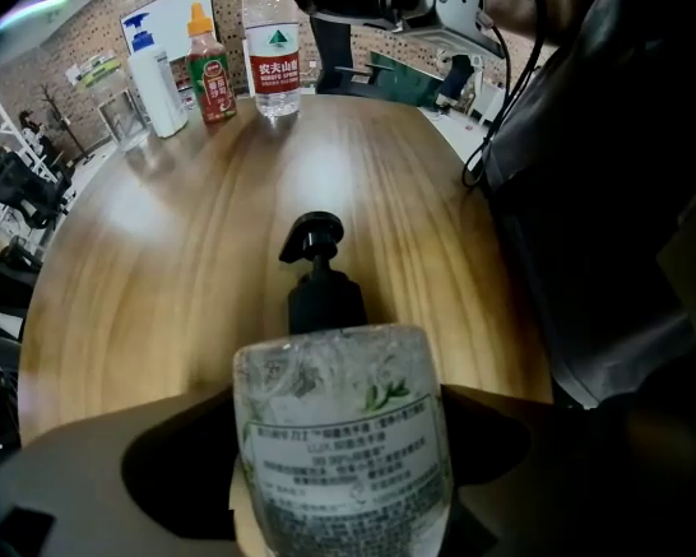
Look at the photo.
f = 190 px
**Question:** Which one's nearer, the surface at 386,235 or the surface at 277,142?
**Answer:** surface at 386,235

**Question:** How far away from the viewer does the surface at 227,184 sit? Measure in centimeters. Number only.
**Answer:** 16.2

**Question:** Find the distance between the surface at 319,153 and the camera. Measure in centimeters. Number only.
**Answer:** 19.8

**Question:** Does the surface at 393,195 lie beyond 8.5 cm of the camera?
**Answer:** Yes.

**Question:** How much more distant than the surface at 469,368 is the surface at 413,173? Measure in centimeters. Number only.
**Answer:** 8.3

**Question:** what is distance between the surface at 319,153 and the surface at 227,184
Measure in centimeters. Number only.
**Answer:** 10.4

